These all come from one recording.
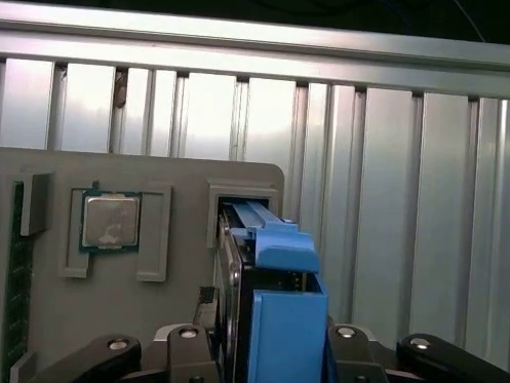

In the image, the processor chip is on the left.
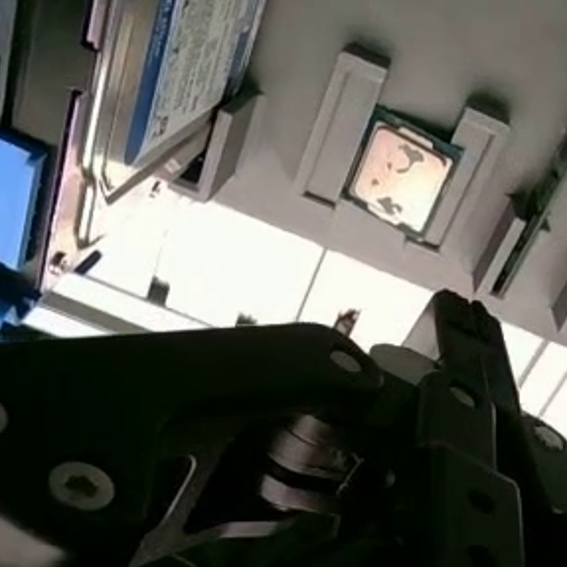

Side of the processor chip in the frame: right.
